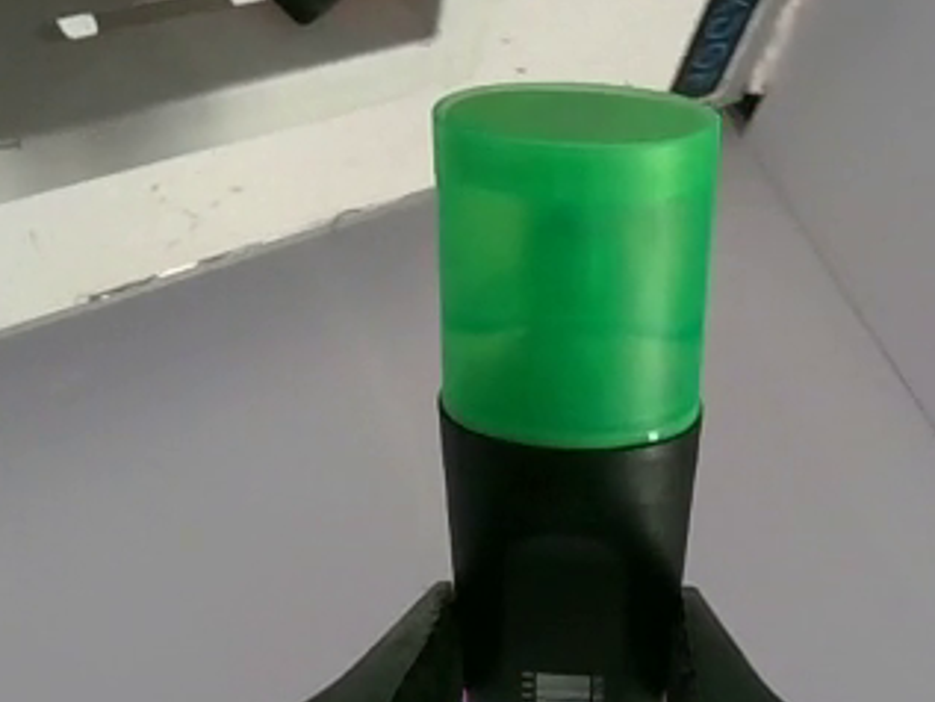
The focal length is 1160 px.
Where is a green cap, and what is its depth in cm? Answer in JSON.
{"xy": [576, 187], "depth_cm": 10.4}
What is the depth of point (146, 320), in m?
0.491
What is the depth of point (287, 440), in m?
0.496
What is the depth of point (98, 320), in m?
0.481
